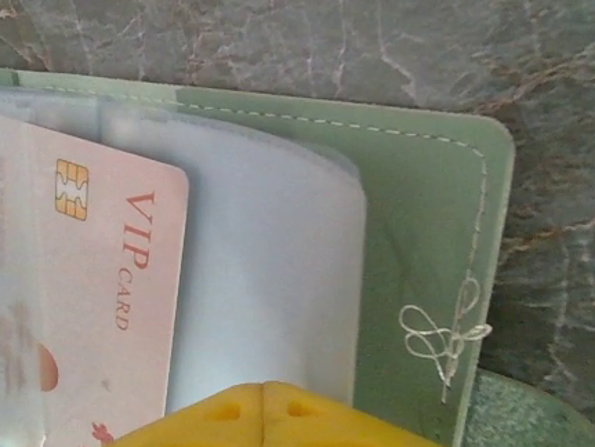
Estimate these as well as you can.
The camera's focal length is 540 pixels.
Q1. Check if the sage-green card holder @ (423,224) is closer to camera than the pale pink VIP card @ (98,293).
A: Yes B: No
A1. A

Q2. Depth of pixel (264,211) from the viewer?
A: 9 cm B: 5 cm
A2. A

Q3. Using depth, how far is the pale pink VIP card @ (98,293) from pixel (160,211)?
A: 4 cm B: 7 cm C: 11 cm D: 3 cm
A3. D

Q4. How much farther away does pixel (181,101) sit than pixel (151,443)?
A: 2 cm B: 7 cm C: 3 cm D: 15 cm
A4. C

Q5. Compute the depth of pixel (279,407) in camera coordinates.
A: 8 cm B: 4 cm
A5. A

